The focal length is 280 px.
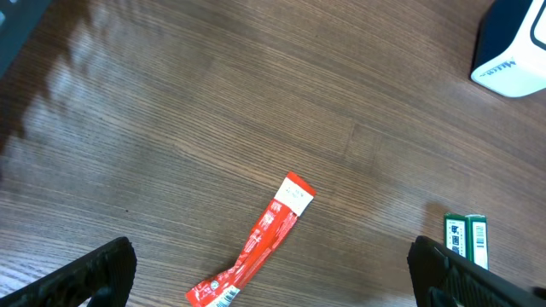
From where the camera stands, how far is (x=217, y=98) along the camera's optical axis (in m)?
0.267

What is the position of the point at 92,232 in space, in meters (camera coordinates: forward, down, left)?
(0.227, 0.064, 0.150)

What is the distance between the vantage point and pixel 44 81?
0.754 ft

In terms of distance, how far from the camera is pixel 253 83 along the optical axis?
0.278m

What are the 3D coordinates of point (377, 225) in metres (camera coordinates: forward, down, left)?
(0.298, 0.077, -0.112)

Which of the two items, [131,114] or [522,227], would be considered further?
[522,227]

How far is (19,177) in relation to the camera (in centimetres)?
21.8

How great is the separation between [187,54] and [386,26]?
23.6cm

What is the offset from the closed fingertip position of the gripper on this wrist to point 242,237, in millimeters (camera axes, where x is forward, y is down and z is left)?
(163, 44, 28)

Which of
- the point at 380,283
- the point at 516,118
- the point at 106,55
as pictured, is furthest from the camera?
the point at 516,118

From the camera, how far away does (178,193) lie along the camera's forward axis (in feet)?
0.814

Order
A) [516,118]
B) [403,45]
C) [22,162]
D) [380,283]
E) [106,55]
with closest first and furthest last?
[22,162], [106,55], [380,283], [403,45], [516,118]

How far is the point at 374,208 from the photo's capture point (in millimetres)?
299

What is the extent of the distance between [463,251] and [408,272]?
0.062 metres

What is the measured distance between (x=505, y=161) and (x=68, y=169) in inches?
19.35

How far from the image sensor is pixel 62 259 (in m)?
0.219

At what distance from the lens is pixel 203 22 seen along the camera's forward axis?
0.272m

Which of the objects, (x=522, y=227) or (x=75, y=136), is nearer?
(x=75, y=136)

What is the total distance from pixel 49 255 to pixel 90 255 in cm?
19.4

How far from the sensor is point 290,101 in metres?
0.287

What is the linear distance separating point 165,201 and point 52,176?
0.299 feet

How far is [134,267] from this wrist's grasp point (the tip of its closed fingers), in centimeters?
4.8

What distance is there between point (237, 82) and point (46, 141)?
0.170 m

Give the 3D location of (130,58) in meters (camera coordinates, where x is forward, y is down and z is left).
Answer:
(0.250, -0.087, 0.131)

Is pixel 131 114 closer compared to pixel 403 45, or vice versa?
pixel 131 114

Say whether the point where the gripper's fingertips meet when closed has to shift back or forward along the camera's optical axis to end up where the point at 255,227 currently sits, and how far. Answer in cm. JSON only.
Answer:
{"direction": "forward", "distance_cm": 16.0}

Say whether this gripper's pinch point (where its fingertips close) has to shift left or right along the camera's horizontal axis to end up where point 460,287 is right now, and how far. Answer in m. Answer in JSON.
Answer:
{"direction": "right", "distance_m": 0.049}
